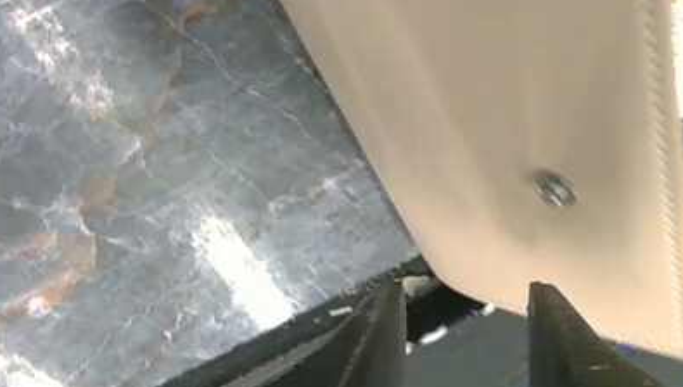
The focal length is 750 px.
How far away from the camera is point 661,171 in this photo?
11.5 centimetres

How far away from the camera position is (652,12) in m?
0.096

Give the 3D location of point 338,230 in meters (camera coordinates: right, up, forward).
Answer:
(0.000, -0.010, 0.199)

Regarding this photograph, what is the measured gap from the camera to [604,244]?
139mm

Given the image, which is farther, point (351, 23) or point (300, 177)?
point (300, 177)

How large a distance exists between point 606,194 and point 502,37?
3.5cm

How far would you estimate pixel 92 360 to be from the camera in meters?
0.204

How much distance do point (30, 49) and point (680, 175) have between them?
0.392 ft

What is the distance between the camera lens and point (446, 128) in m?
0.145

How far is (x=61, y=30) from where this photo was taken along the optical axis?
150mm

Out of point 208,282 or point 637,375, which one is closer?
point 637,375

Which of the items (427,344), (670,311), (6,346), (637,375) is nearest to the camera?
(637,375)

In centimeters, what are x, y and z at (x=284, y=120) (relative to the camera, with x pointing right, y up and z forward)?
(-1.2, 1.6, 17.4)

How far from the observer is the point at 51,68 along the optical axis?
154 millimetres

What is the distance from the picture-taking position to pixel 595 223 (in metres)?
0.135

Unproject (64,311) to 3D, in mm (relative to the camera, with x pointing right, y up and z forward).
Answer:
(-64, -28, 191)

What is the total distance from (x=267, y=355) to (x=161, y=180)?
7.1cm

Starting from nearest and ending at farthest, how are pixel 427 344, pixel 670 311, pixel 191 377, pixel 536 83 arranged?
1. pixel 536 83
2. pixel 670 311
3. pixel 191 377
4. pixel 427 344

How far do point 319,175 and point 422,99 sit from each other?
50mm

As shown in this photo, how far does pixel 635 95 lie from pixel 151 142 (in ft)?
0.341

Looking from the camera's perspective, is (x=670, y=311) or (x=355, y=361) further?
(x=670, y=311)

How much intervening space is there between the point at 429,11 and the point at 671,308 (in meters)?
0.075

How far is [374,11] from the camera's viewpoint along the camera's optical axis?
0.134 meters
